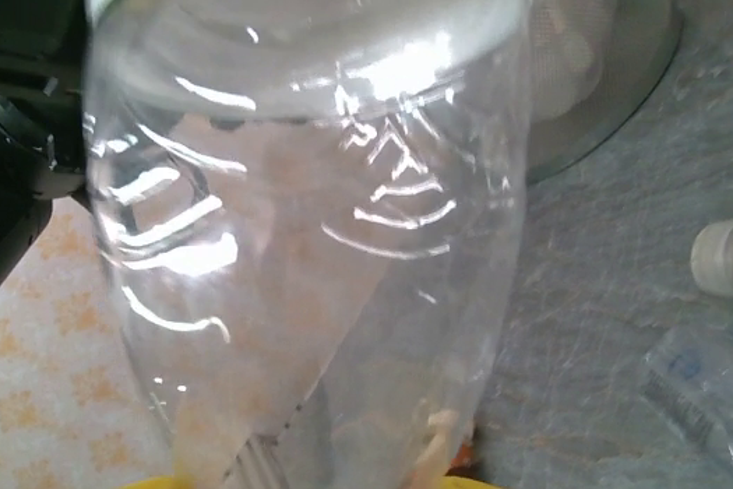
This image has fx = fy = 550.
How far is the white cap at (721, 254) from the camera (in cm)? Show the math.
True span ≈ 3.8 cm
Endpoints: (721, 222), (721, 295)
Apparent span = 295 - 222 = 73 px
Distance from the camera = focal length · true span / apparent span = 550 · 3.8 / 73 = 28.6 cm
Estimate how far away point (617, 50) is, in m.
0.42
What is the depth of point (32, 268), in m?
0.60
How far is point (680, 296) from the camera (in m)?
0.33
